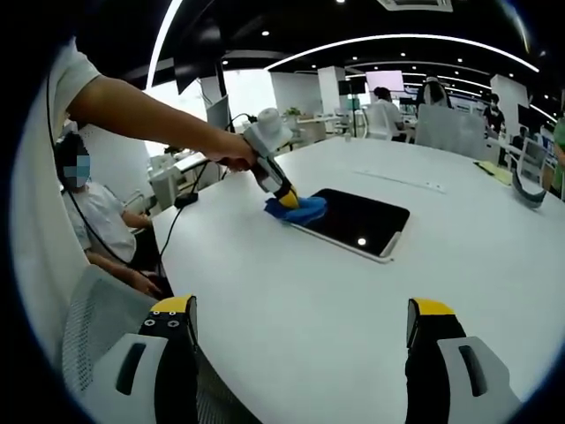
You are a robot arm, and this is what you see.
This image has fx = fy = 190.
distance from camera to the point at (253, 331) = 18.6 cm
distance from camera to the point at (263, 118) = 27.9 cm
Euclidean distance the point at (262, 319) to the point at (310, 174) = 50.1 cm
